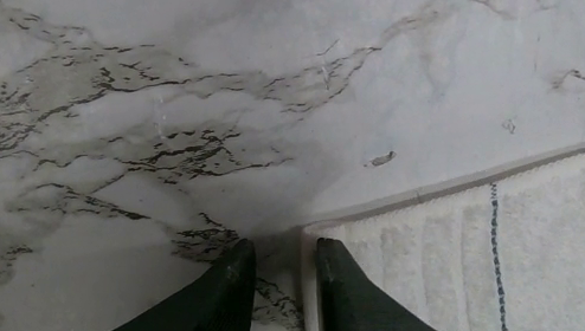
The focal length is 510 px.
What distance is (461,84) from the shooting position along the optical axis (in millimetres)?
161

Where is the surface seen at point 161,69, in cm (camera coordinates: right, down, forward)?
(-3.4, -2.5, 13.7)

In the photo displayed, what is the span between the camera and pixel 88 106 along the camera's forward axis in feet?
0.44

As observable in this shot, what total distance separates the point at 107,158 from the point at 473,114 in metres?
0.11

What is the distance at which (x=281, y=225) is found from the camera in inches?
6.05

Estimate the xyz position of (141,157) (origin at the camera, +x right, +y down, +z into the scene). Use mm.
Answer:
(-40, -2, 140)

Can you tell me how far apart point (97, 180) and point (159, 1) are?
4.9cm

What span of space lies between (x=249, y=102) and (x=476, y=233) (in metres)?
0.09

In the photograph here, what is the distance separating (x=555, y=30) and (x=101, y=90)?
14.2 centimetres

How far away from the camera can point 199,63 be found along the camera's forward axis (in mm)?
139

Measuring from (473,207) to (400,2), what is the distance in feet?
0.23

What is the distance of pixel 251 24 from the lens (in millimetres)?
141

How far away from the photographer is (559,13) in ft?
0.54

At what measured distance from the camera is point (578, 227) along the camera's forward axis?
0.18 m

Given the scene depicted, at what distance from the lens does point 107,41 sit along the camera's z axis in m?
0.13

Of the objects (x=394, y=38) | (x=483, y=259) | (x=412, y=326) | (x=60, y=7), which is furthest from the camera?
(x=483, y=259)

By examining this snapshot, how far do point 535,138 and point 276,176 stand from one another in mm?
91

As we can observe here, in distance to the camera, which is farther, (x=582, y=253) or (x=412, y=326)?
(x=582, y=253)

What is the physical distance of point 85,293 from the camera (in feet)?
0.47

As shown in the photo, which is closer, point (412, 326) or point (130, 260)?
point (412, 326)

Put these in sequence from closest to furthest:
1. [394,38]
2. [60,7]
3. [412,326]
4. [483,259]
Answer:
[412,326]
[60,7]
[394,38]
[483,259]

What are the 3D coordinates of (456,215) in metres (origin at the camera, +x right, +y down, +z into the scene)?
(0.055, 0.017, 0.169)

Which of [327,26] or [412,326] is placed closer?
[412,326]
